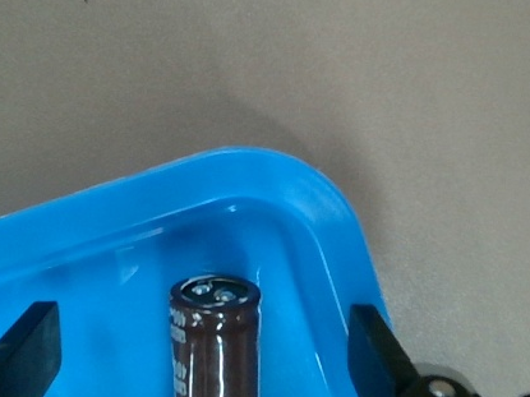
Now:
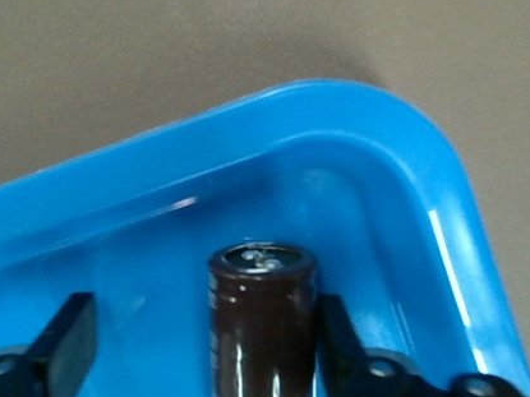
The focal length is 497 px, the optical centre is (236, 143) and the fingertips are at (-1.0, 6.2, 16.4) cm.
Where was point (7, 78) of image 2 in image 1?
out of view
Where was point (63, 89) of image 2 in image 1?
[26, 136]
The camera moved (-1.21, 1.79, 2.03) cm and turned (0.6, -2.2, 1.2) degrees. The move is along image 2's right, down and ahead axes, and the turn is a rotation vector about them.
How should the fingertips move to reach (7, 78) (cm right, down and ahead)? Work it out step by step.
In image 1: out of view, so can't triangulate
Estimated depth ≈ 15.5 cm
Right of the camera = (x - centre x) * depth / focal length = (7 - 236) * 15.5 / 497 = -7.1 cm
Down from the camera = (y - centre y) * depth / focal length = (78 - 143) * 15.5 / 497 = -2.0 cm
Offset = (right, down, depth) - fingertips = (-7.1, -2.0, 15.5) - (-1.0, 6.2, 16.4) = (-6.1, -8.2, -0.9) cm
Would the fingertips close on that exact spot? no
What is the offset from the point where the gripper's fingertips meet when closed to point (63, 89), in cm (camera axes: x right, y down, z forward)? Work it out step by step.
In image 1: (26, 136)
Lens distortion: small
Without the rotation = (26, 136) rotated by (-0.6, 2.2, -1.2) degrees = (48, 145)
Shift in y = 145 - 89 = 56 px
Pixels from centre = 145 - 143 = 2 px
Depth = (focal length * move down - pixels from centre * move ahead) / shift = (497 * 1.79 - 2 * 2.03) / 56 = (889.63 - 4.06) / 56 = 885.57 / 56 = 15.8 cm
Right of the camera = (x - centre x) * depth / focal length = (63 - 236) * 15.8 / 497 = -5.5 cm
Down from the camera = (y - centre y) * depth / focal length = (89 - 143) * 15.8 / 497 = -1.7 cm
Offset = (right, down, depth) - fingertips = (-5.5, -1.7, 15.8) - (-1.0, 6.2, 16.4) = (-4.5, -7.9, -0.6) cm
Would the fingertips close on that exact spot? no
